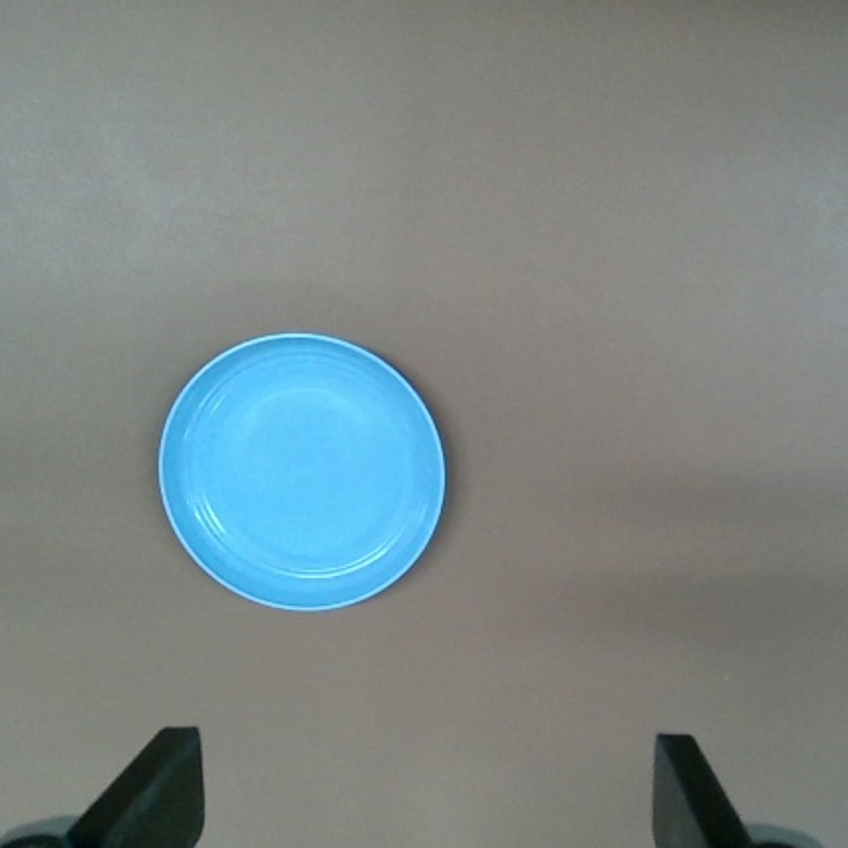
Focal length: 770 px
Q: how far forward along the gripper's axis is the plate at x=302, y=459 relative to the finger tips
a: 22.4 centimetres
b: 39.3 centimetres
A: b
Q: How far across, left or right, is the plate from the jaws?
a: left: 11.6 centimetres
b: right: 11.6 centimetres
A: a
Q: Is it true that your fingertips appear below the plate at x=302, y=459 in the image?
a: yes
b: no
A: a
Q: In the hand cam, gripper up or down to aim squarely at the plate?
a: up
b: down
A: a
